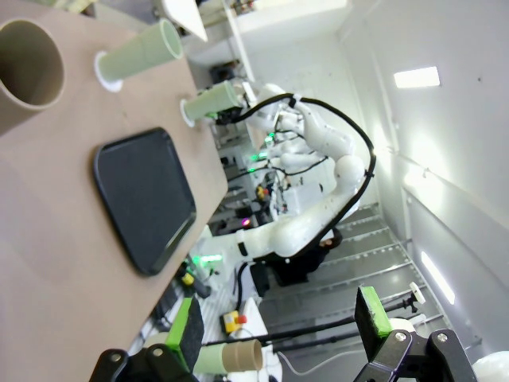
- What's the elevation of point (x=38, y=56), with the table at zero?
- 13.7 cm
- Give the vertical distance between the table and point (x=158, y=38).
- 14.8 cm
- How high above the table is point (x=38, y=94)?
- 12.5 cm
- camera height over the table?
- 33.0 cm
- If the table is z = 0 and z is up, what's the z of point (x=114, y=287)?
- 0.0 cm
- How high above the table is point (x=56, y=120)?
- 0.0 cm
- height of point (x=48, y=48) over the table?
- 15.0 cm
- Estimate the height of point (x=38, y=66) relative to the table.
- 13.1 cm
